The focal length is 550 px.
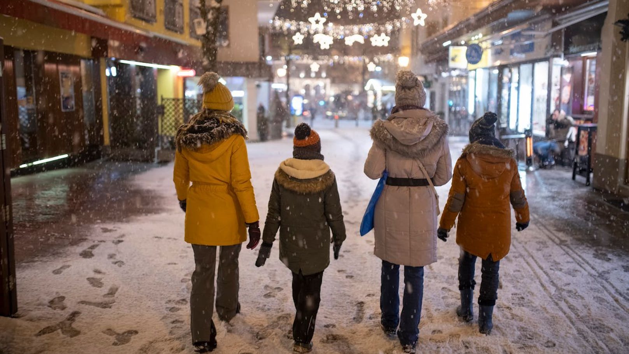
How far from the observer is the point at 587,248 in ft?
21.7

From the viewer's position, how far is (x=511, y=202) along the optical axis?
4.25 meters

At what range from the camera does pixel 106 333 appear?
419 centimetres

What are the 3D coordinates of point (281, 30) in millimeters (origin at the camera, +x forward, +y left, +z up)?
(31625, 1873, 8435)

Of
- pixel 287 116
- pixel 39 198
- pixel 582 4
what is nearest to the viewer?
pixel 39 198

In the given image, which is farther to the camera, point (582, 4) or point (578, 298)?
point (582, 4)

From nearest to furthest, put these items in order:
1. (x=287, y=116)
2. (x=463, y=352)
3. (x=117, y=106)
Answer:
(x=463, y=352) → (x=117, y=106) → (x=287, y=116)

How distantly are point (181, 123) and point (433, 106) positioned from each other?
20.4 metres

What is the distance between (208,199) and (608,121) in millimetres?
9125

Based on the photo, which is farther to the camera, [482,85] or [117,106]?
[482,85]

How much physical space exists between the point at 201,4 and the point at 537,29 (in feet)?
29.7

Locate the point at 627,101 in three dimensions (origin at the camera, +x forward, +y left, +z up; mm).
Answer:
(9789, -5587, 1354)

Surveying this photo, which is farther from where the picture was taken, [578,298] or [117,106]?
[117,106]

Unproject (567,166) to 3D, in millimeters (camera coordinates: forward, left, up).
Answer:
(13695, -6320, 253)

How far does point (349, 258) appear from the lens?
6273 millimetres

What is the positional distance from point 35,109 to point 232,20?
40.6 feet

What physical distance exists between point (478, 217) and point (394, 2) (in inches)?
990

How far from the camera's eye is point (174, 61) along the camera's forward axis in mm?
19016

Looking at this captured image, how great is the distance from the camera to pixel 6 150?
430 cm

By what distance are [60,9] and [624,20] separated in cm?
1020

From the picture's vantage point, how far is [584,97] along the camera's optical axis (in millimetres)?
14984

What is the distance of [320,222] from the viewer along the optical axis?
150 inches

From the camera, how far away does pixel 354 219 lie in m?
8.23
